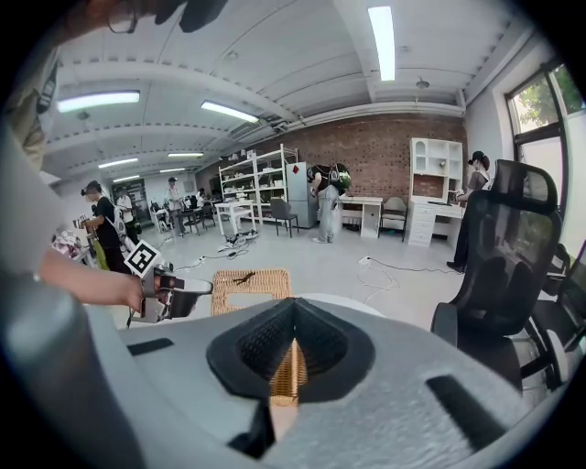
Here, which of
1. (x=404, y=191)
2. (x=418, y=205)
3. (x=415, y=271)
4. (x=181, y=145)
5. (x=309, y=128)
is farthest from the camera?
(x=181, y=145)

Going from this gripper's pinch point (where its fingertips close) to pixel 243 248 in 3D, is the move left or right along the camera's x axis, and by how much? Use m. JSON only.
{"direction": "left", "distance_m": 0.945}

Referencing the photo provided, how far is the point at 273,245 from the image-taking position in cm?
253.4

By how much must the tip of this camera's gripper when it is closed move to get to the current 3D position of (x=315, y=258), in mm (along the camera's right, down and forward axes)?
(327, 326, 1882)

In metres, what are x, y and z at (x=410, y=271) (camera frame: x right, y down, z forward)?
(1.463, 0.484, 1.395)

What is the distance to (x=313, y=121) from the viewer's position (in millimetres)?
2651

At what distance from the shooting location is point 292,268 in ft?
5.852

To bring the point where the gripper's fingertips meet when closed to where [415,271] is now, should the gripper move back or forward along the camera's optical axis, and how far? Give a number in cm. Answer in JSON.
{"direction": "forward", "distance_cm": 126.6}

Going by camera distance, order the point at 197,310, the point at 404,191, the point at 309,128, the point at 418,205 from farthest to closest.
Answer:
the point at 309,128 > the point at 404,191 > the point at 418,205 > the point at 197,310

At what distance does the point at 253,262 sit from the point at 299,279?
0.830m

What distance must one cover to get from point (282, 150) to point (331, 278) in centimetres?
293.3

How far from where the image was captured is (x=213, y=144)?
13.625 ft

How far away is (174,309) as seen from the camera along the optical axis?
0.203 meters

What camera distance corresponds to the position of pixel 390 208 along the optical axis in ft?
8.148

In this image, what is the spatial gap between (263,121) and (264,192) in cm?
202.5

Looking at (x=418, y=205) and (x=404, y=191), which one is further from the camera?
(x=404, y=191)

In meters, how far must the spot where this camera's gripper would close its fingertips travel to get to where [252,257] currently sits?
2.179

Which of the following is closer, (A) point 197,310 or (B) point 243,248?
(A) point 197,310

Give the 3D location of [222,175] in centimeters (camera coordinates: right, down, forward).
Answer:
(-280.7, -228.9, 493.2)

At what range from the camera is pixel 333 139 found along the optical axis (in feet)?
9.267

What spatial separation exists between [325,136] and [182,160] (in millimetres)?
6094

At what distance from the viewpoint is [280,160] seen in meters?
3.802

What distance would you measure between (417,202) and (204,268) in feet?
11.736

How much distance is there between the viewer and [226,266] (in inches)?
76.44

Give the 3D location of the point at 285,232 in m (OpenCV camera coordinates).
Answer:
(-0.197, -0.017, 3.248)

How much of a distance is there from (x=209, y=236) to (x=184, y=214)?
1.189 metres

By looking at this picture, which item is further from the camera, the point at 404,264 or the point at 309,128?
the point at 309,128
